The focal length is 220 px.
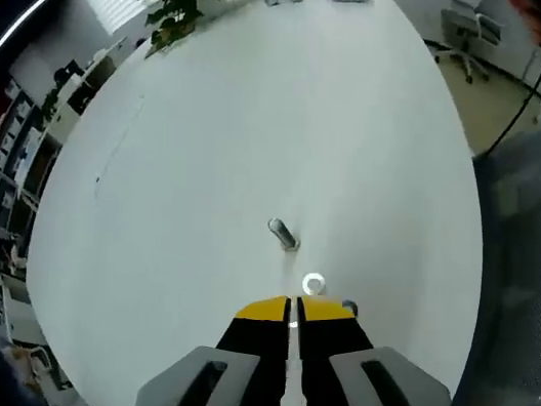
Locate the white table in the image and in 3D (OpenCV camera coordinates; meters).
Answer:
(256, 125), at (-0.018, -0.096, 0.258)

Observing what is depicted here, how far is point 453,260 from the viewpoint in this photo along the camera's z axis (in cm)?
14.1

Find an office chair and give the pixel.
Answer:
(466,28)

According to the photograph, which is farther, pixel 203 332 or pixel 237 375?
pixel 203 332

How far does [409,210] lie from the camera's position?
17.2 centimetres

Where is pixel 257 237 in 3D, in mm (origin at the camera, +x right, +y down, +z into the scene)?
(-12, 32, 202)

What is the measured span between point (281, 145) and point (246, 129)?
5.6 cm

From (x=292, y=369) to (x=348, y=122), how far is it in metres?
0.261

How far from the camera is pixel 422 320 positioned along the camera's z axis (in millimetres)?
132

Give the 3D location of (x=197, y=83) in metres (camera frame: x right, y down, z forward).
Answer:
(-0.143, -0.223, 0.349)

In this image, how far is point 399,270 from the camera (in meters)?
0.156

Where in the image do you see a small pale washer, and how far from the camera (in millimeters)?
(315, 284), 172 millimeters

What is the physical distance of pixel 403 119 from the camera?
0.211 m

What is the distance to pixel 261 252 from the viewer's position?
19.5 centimetres

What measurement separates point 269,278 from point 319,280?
0.142 ft

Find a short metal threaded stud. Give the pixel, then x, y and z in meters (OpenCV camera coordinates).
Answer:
(282, 233), at (0.008, 0.020, 0.146)

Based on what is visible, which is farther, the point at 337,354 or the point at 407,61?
the point at 407,61

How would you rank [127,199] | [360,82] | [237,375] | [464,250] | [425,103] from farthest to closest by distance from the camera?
[127,199]
[360,82]
[425,103]
[464,250]
[237,375]

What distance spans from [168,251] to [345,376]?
223mm

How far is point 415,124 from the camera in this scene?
0.204 meters

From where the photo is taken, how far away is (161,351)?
17.8cm
